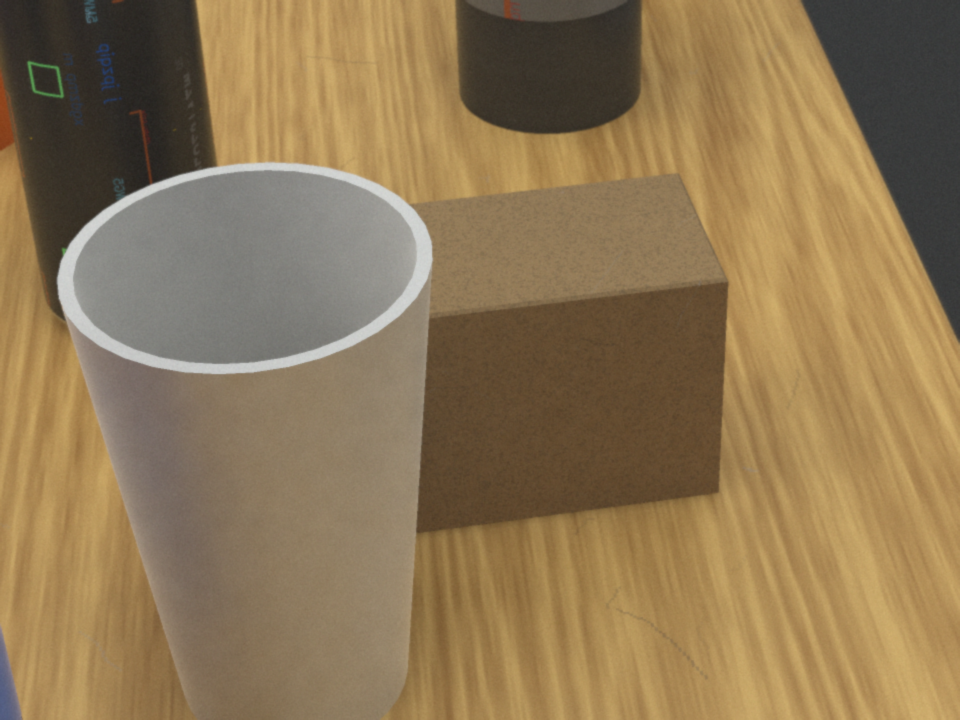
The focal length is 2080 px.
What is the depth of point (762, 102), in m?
0.67
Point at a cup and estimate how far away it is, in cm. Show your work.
Location: (267, 448)
Endpoints: (104, 441), (420, 441)
Span in the image = 420 - 104 = 316 px
Real span ≈ 6.3 cm
Depth = focal length × real span / span in the image = 2080 × 6.3 / 316 = 41.5 cm
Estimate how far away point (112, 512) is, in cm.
52.1
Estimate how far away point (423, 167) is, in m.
0.65
